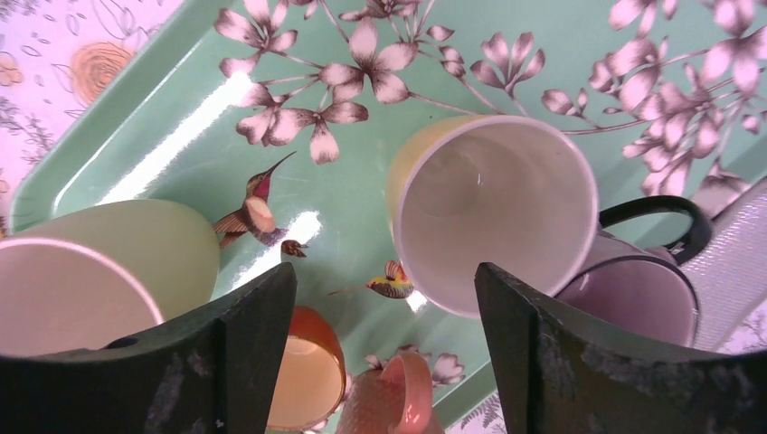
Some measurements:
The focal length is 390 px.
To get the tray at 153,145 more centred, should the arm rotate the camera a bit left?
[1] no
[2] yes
[2]

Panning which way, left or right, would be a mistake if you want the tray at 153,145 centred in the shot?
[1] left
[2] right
[2]

